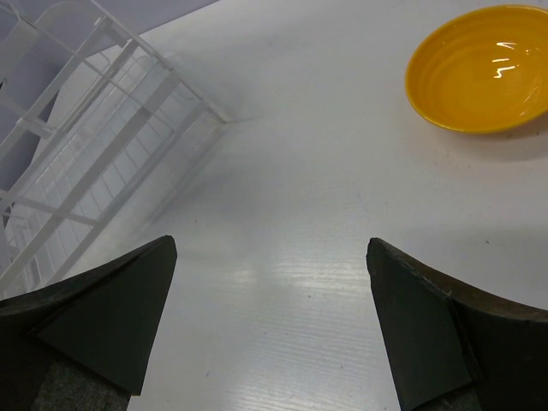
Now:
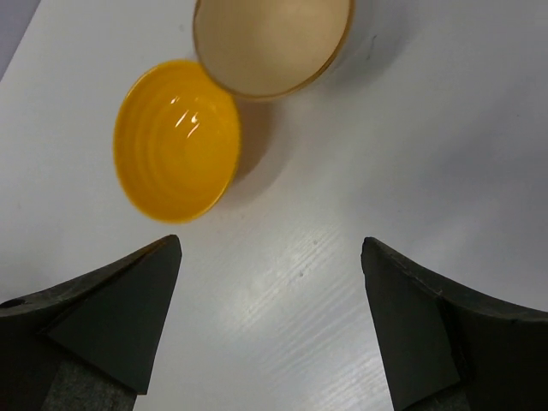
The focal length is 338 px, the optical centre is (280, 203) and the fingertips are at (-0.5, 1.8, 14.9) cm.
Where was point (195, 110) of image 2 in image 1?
[516, 62]
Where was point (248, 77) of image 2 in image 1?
out of view
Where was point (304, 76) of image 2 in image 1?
out of view
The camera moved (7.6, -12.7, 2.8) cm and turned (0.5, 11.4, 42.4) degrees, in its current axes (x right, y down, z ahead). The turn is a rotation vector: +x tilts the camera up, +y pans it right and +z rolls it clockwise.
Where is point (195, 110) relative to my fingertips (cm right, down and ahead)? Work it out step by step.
Same point in image 1: (516, 62)
Lens distortion: small
Without the rotation = (516, 62) rotated by (-0.5, -11.4, -42.4) degrees = (294, -15)
Parallax in y = -15 - 110 = -125 px
Pixels from centre = -15 - 203 = -218 px
Depth = (focal length * move down - pixels from centre * move ahead) / parallax = (338 * (-12.7) - (-218) * 2.8) / (-125) = (-4292.6 - (-610.4)) / (-125) = -3682.2 / (-125) = 29.5 cm
Right of the camera = (x - centre x) * depth / focal length = (195 - 280) * 29.5 / 338 = -7.4 cm
Down from the camera = (y - centre y) * depth / focal length = (110 - 203) * 29.5 / 338 = -8.1 cm
From the fingertips = (right, down, depth) - fingertips = (-7.4, -8.1, 29.5) - (-0.5, 1.8, 14.9) = (-6.9, -9.9, 14.6) cm
Between the fingers? no
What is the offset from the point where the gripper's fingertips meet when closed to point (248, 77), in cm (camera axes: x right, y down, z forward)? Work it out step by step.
Same point in image 1: out of view, so can't triangulate
Estimated depth ~ 24.2 cm
Right of the camera = (x - centre x) * depth / focal length = (248 - 280) * 24.2 / 338 = -2.3 cm
Down from the camera = (y - centre y) * depth / focal length = (77 - 203) * 24.2 / 338 = -9.0 cm
From the fingertips = (right, down, depth) - fingertips = (-2.3, -9.0, 24.2) - (-0.5, 1.8, 14.9) = (-1.8, -10.8, 9.3) cm
Between the fingers? no
